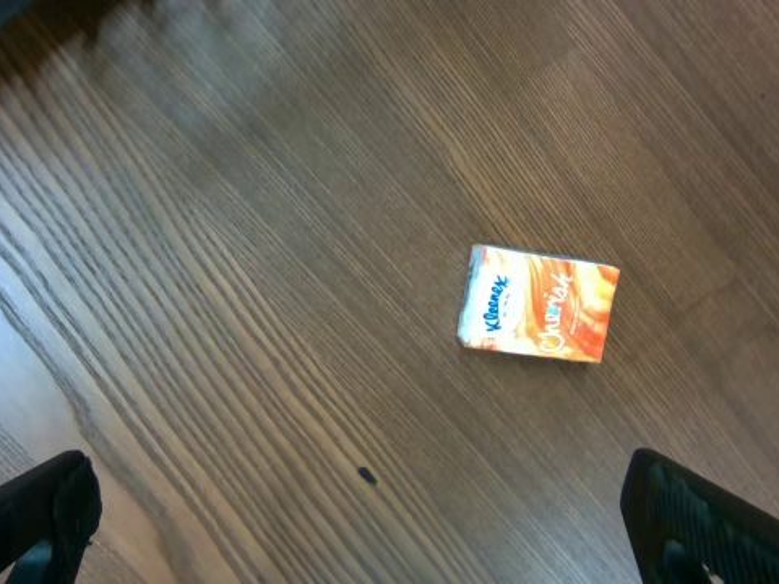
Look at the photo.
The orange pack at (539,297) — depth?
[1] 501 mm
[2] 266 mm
[2] 266 mm
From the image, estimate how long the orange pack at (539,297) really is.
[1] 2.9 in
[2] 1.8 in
[1] 2.9 in
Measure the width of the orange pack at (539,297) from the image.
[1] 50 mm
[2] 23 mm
[1] 50 mm
